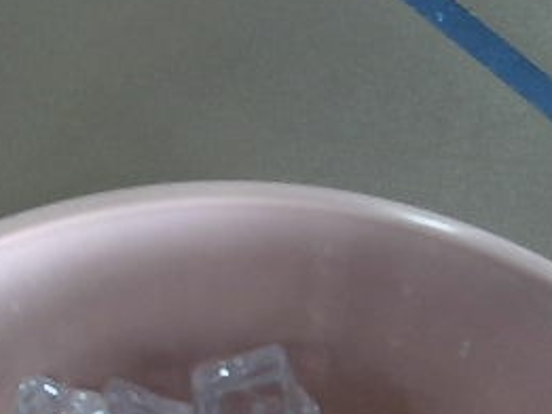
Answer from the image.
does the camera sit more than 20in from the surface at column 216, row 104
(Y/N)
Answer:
N
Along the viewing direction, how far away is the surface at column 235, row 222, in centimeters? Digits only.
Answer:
16.3
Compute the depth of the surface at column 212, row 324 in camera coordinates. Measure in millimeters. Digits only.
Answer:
189
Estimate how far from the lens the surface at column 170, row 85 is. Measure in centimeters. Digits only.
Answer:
25.7
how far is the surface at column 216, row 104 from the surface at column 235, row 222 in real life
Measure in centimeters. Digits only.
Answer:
10.0
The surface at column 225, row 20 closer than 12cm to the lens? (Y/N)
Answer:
N
